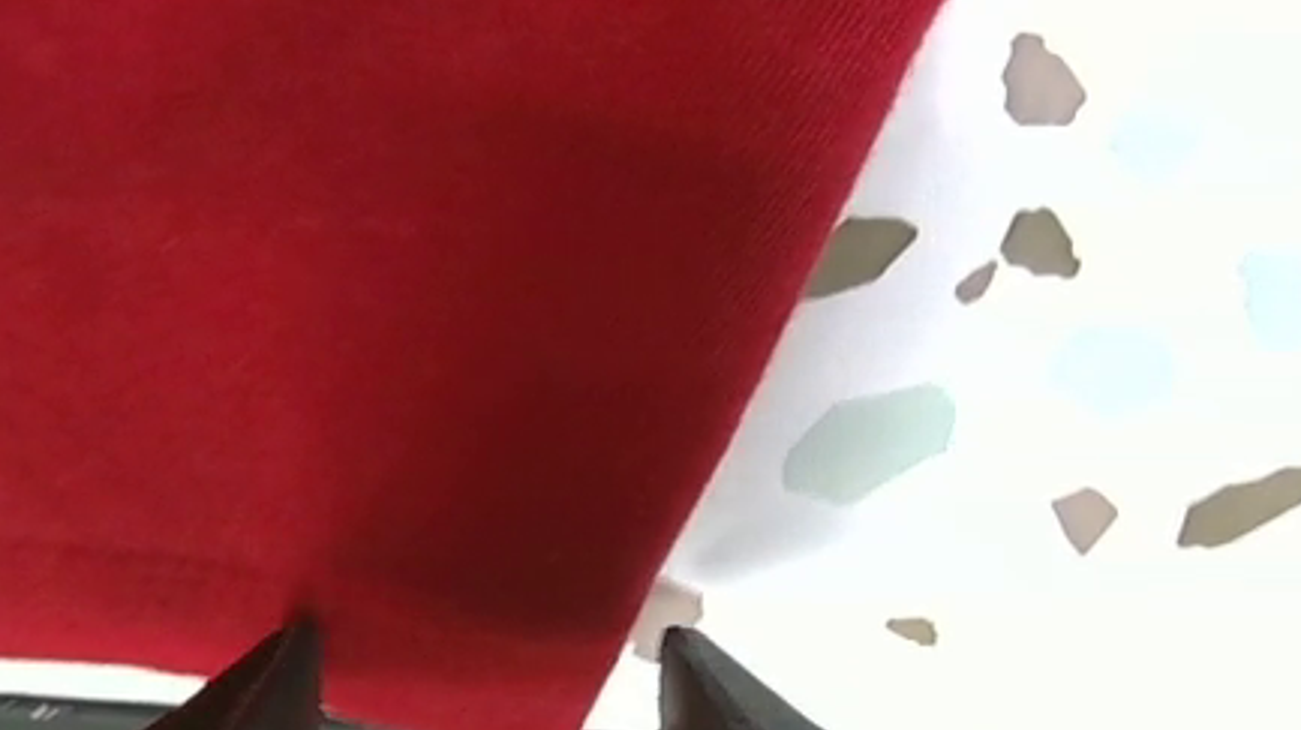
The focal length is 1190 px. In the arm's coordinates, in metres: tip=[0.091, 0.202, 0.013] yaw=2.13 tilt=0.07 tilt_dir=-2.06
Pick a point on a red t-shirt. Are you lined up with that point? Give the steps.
Red t-shirt: at (109, 217)
Where the gripper would land: (488, 642)
Error right in the image ≈ -0.036 m
Error up in the image ≈ 0.060 m
Image right, in the arm's axes = (cos(yaw), sin(yaw)) = (cos(2.13), sin(2.13)) = (-0.531, 0.848)
Image up, in the arm's axes = (-sin(yaw), cos(yaw)) = (-0.848, -0.531)
Move = error right × image right + error up × image up = -0.036 × (-0.531, 0.848) + 0.060 × (-0.848, -0.531) = (-0.032, -0.062) m
Target = tip + move = (0.091, 0.202) + (-0.032, -0.062) = (0.059, 0.140) m
Distance to move = √((-0.032)² + (-0.062)²) = 0.070 m
Lined up (within 0.02 m)? 0.070 ≥ 0.02, so no
